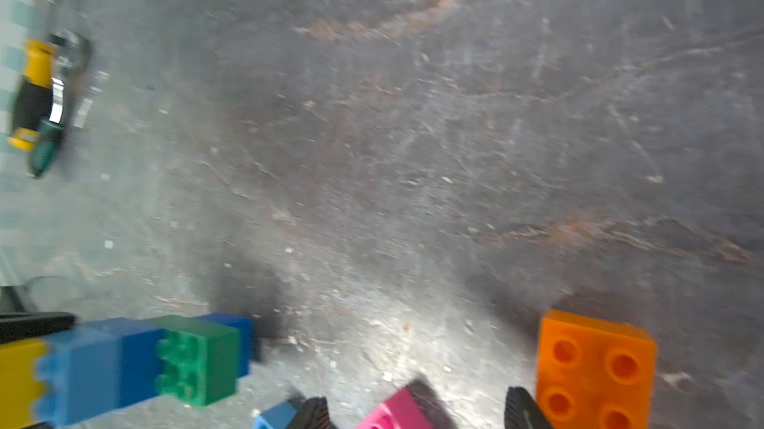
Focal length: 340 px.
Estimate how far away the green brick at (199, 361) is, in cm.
16.6
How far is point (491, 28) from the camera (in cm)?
14.5
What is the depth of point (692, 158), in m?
0.11
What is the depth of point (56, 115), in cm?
34.9
